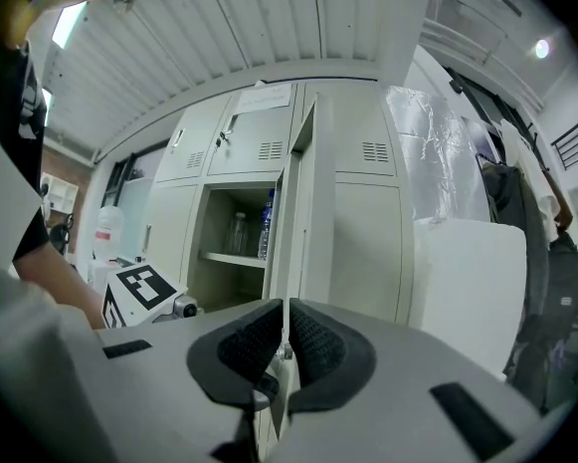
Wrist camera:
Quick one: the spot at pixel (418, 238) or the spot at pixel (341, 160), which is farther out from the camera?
The spot at pixel (341, 160) is the farther one.
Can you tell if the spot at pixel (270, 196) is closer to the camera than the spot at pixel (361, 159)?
no
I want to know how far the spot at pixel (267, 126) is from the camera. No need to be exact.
Depth: 43 centimetres.
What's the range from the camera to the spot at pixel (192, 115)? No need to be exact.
That's 53 centimetres.
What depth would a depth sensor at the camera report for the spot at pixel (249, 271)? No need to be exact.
About 76 centimetres from the camera.
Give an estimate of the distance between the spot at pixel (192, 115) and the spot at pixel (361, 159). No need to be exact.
That's roughly 77 centimetres.
